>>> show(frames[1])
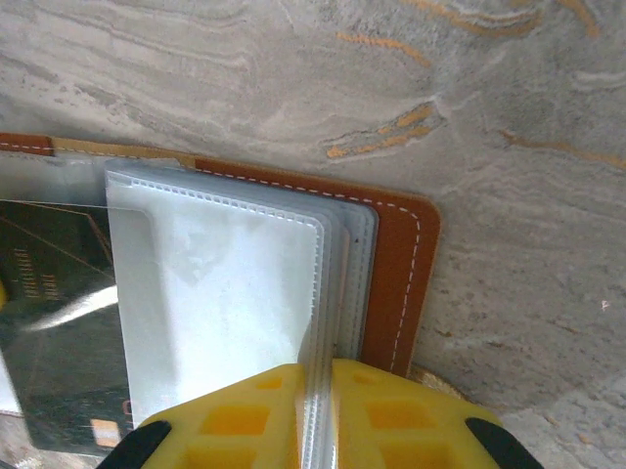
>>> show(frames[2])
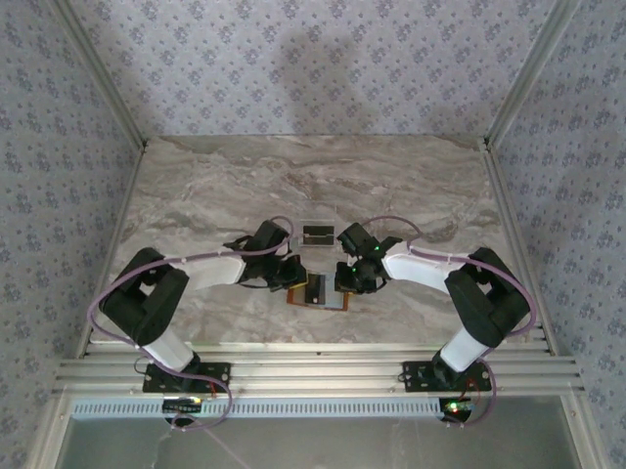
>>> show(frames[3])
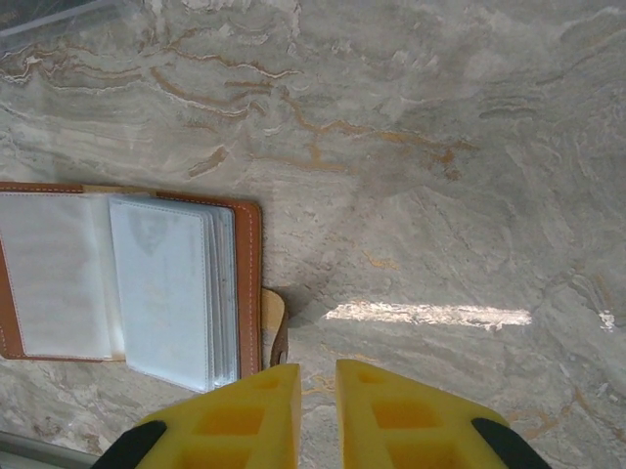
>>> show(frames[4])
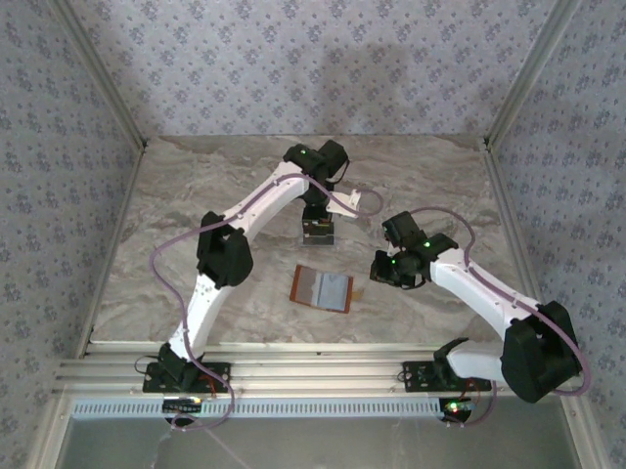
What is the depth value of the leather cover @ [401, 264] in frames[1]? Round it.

8cm

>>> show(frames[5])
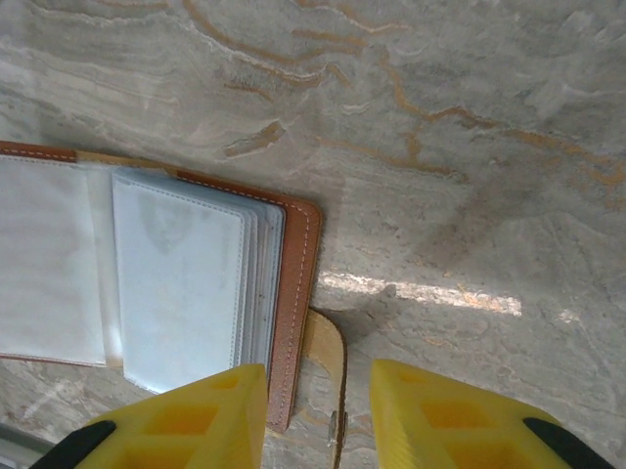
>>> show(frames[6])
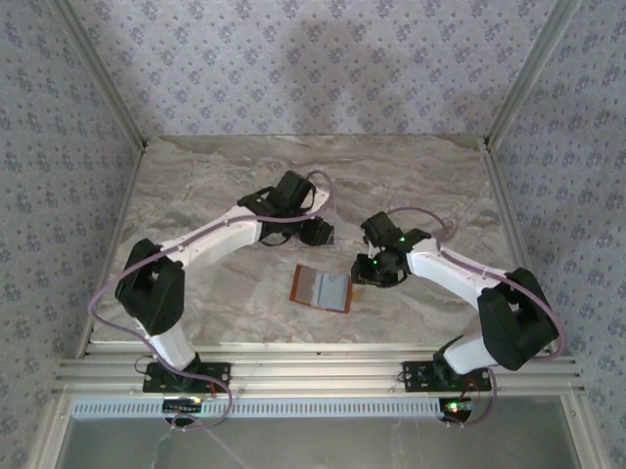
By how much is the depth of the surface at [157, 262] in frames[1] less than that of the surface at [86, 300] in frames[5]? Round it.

7cm

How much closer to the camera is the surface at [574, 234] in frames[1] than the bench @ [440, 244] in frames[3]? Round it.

8cm

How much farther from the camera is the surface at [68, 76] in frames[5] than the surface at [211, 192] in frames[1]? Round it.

6cm

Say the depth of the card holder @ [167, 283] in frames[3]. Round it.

19cm

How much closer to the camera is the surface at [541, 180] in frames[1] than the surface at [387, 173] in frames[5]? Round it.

5cm

